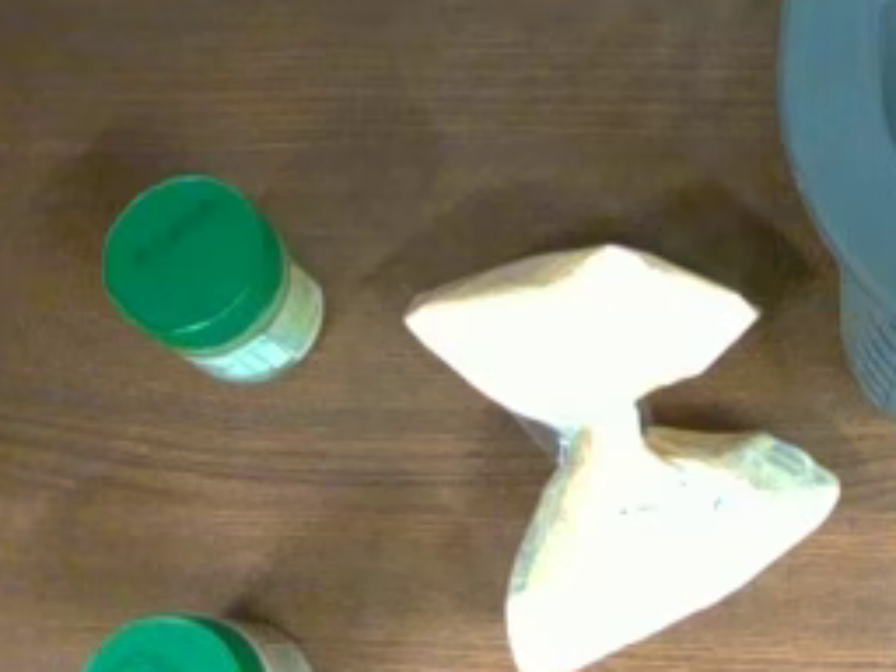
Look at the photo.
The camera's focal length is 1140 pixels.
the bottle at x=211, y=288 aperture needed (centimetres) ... 6
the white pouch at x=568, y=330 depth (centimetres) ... 44
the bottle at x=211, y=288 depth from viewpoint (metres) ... 0.44
